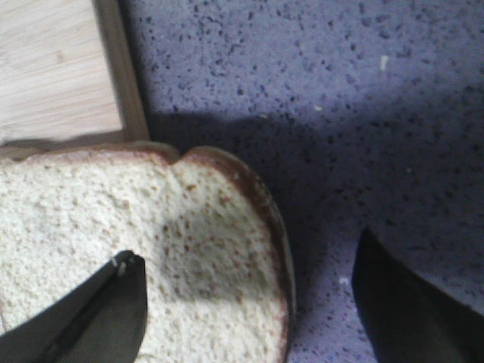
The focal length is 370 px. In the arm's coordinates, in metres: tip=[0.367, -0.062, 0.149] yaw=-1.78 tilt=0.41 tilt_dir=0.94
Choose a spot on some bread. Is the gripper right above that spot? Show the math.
Bread: pixel (202, 221)
Spot straight below the gripper: (258, 264)
Offset right in the picture ≈ -0.019 m
Offset up in the picture ≈ 0.014 m
Picture right, in the arm's axes = (cos(yaw), sin(yaw)) = (cos(-1.78), sin(-1.78)) = (-0.208, -0.978)
Picture up, in the arm's axes = (-sin(yaw), cos(yaw)) = (0.978, -0.208)
Move = offset right * picture right + offset up * picture up = -0.019 * (-0.208, -0.978) + 0.014 * (0.978, -0.208) = (0.018, 0.016) m
New position = tip + move = (0.367, -0.062) + (0.018, 0.016) = (0.385, -0.046) m
Length of the move = sqrt(0.018^2 + 0.016^2) = 0.024 m
Lined up (within 0.02 m)? 0.024 >= 0.02, so no
